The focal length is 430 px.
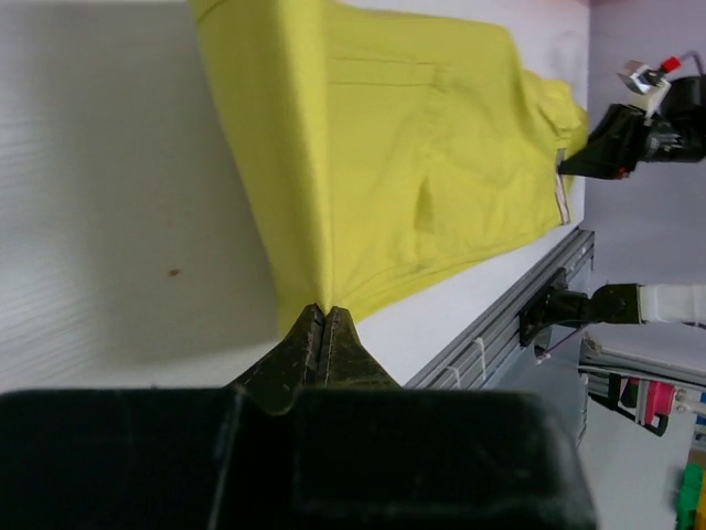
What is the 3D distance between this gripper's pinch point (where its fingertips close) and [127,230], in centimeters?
15.0

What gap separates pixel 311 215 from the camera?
0.546 feet

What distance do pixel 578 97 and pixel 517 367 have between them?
1.633 feet

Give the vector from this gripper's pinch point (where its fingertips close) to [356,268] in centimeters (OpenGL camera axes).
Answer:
(1.6, 1.7, -21.6)

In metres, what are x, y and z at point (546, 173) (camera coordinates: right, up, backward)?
(0.295, 0.139, -0.630)

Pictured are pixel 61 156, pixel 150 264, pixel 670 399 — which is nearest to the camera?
pixel 61 156

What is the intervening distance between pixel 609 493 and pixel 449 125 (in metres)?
2.979

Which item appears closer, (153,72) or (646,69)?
(153,72)

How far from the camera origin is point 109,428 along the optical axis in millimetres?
33

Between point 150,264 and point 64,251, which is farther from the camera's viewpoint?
point 150,264

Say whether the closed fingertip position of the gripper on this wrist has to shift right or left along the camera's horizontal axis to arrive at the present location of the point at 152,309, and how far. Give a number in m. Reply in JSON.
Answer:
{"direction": "left", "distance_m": 0.108}

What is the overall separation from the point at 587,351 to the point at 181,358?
3.271 feet

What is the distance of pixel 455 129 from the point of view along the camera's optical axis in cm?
45.4

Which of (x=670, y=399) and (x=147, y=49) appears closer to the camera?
(x=147, y=49)

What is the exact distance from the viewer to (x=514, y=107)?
536mm

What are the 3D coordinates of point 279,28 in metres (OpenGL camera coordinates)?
(-0.025, 0.092, -0.164)

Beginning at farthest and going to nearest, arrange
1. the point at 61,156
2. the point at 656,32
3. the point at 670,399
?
the point at 670,399 > the point at 656,32 > the point at 61,156

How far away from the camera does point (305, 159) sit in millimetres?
168

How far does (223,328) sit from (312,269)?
0.499ft

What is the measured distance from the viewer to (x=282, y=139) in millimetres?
172

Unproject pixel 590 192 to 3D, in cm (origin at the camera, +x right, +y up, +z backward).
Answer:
(51.7, 16.1, -90.3)

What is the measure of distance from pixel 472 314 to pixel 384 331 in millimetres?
190

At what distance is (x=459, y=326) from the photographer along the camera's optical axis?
54.2 centimetres

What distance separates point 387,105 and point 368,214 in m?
0.097

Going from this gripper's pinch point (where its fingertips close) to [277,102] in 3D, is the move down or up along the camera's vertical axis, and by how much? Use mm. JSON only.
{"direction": "up", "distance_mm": 82}

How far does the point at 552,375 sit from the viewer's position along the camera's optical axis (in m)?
0.867

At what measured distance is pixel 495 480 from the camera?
0.099ft
